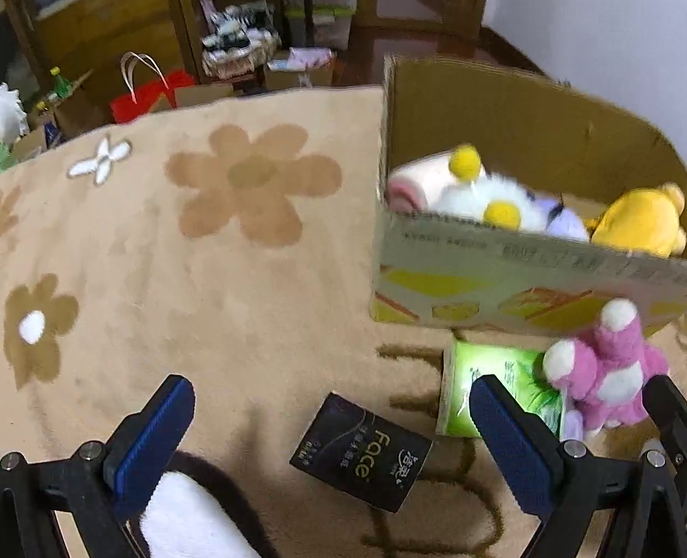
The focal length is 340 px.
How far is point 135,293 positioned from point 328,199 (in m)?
0.169

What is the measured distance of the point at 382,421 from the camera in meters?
0.164

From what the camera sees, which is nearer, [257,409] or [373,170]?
[257,409]

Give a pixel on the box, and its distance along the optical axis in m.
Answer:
[528, 276], 0.140 m

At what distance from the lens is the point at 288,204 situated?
260 millimetres

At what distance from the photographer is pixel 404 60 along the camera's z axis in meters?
0.186

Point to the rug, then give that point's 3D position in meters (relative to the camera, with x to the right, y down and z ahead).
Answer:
(207, 276), at (-0.097, -0.002, 0.227)

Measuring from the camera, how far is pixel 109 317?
8.19 inches

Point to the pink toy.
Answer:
(604, 374)

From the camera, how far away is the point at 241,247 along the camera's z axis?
239mm

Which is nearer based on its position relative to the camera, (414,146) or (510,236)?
(510,236)

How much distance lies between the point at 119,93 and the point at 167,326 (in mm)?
1395

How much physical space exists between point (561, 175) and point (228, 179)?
296mm

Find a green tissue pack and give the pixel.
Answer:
(463, 396)

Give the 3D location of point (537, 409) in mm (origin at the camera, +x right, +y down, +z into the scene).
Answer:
(109, 72, 154)

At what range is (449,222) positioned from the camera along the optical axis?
0.117 m

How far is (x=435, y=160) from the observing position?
0.179 meters

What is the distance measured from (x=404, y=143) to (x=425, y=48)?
165.4 centimetres

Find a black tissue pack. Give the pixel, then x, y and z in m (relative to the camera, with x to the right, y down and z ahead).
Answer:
(362, 452), at (0.010, 0.089, 0.155)

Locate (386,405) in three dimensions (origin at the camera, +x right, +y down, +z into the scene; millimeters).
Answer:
(26, 75, 188)

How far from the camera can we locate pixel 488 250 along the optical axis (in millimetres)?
128

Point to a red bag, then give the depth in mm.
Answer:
(142, 96), 644 mm
